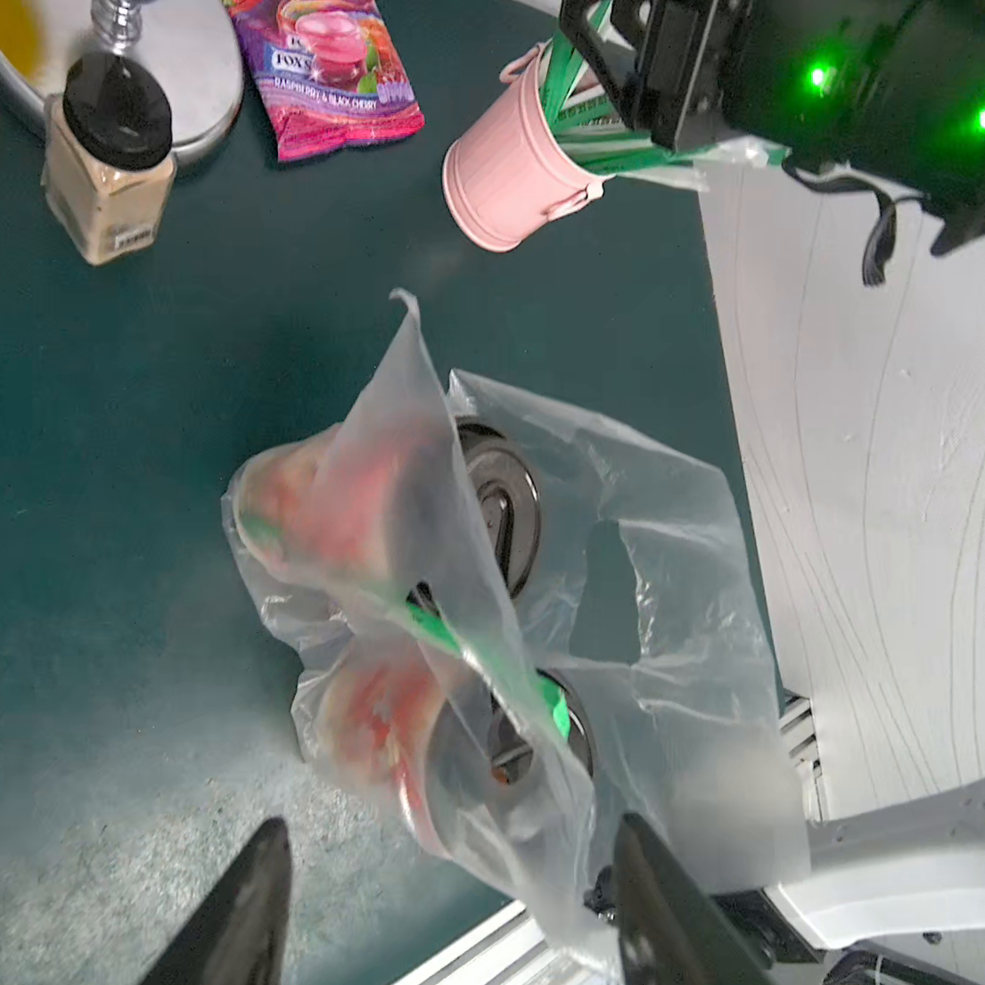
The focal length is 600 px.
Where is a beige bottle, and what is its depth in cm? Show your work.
Location: (112, 139)
Endpoints: (100, 263), (118, 55)
Span in the image = √((118 − 100)² + (263 − 55)²) = 209 px
Physical span ≈ 9.7 cm
Distance = focal length × physical span ÷ span in the image = 600 × 9.7 ÷ 209 = 27.8 cm
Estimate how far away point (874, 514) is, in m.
0.634
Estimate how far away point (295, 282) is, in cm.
40.6
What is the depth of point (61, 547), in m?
0.320
